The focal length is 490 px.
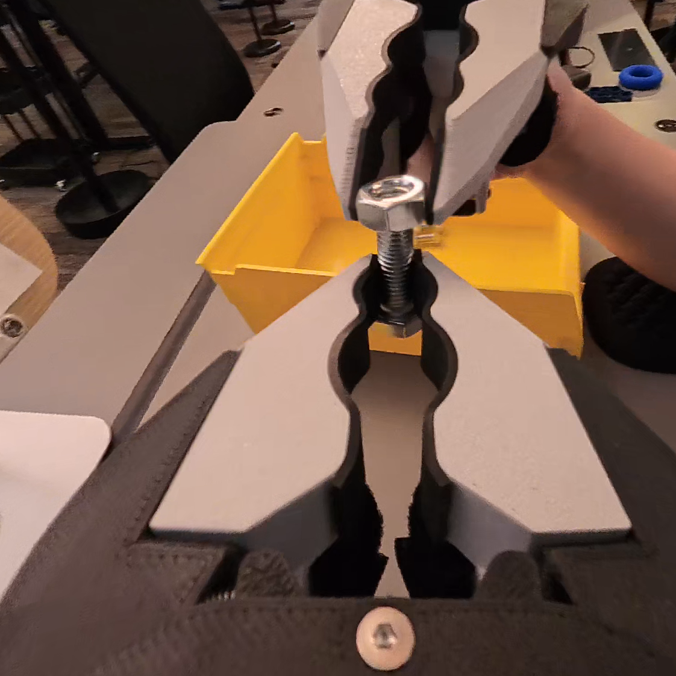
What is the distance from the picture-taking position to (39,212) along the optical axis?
87.67 inches

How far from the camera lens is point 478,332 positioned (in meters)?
0.097

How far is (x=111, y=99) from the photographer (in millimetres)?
3028

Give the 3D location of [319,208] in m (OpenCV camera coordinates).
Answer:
(-0.016, -0.153, 0.561)

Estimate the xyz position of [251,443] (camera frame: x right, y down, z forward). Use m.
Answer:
(-0.012, 0.016, 0.080)

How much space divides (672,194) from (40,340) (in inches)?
22.43

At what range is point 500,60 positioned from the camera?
0.418 feet

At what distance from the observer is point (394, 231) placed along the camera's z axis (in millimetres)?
115

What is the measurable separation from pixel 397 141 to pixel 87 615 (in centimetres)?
15.5

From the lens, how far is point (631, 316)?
0.369 meters

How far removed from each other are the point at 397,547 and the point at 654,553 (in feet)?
0.926

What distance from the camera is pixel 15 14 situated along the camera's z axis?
202.5 centimetres

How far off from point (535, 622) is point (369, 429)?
0.332 meters

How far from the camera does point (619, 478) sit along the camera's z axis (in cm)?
6.7

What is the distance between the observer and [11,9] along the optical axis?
78.81 inches

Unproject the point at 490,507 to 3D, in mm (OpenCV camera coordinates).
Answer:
(22, 23, 66)
